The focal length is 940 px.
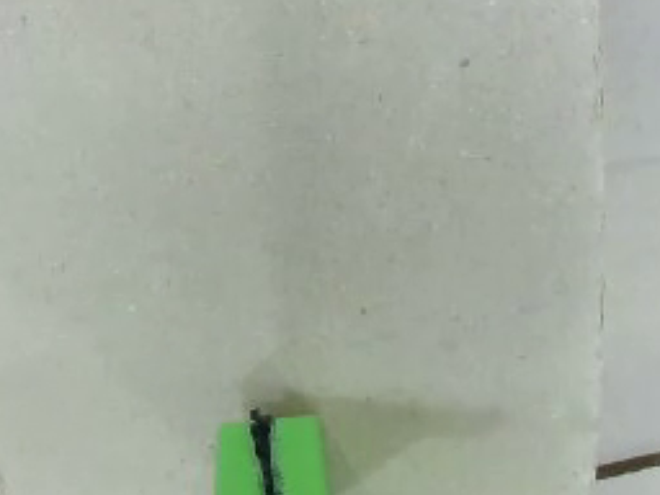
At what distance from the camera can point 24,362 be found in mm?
156

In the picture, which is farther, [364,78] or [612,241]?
[612,241]

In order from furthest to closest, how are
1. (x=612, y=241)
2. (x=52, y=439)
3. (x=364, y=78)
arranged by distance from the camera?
(x=612, y=241) > (x=52, y=439) > (x=364, y=78)

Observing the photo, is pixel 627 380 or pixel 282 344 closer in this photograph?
pixel 282 344

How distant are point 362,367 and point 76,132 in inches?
2.34

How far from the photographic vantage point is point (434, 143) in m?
0.145

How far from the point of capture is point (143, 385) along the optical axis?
0.156m

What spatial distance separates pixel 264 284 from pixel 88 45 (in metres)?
0.046

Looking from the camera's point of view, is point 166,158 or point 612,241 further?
point 612,241

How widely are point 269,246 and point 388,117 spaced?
2.7 centimetres

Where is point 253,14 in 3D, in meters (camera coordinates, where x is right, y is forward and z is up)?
(-0.011, 0.135, 0.034)

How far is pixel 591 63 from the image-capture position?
5.50 inches

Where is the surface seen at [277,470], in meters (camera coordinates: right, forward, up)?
(-0.007, 0.137, -0.033)

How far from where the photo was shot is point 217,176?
0.142 meters

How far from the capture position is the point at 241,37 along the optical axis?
13.5 cm

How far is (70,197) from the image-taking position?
145 mm

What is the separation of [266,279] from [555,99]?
5.3 cm

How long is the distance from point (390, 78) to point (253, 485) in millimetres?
64

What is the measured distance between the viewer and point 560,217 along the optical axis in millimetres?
147

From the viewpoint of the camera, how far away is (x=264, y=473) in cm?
13.9

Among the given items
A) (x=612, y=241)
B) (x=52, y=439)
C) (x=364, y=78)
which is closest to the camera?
(x=364, y=78)

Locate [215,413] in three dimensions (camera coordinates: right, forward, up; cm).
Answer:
(-1.9, 15.7, -2.8)

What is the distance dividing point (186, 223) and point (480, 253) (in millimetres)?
47
